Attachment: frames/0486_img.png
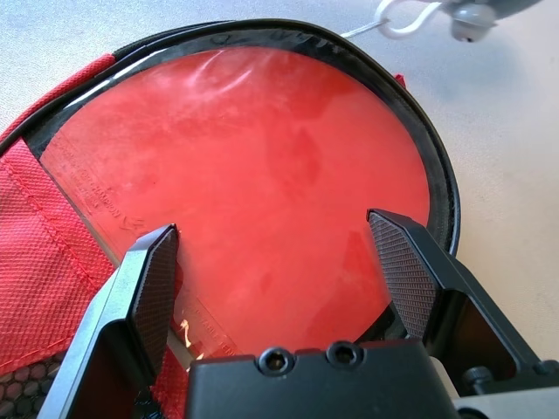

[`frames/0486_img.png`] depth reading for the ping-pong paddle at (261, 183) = 0.143 m
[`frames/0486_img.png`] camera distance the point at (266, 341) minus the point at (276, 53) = -0.047 m
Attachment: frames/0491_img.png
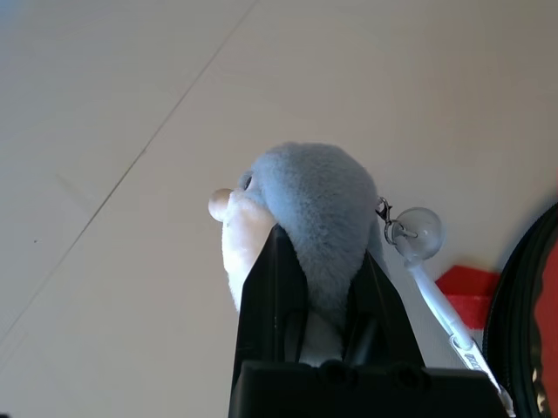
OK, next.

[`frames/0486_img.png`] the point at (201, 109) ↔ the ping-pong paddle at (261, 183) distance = 0.044 m
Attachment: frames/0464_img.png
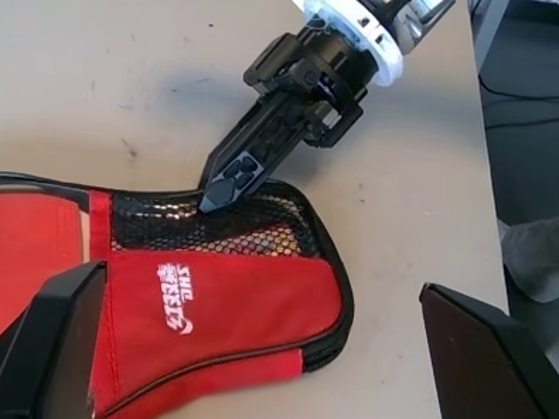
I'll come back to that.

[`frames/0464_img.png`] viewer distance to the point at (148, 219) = 0.299 m
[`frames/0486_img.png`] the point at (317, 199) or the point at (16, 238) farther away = the point at (317, 199)
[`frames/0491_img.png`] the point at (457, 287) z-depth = 0.162 m
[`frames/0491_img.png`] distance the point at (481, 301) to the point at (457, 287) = 0.011 m
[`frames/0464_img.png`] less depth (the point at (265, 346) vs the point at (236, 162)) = the point at (265, 346)
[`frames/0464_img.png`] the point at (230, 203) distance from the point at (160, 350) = 0.095 m
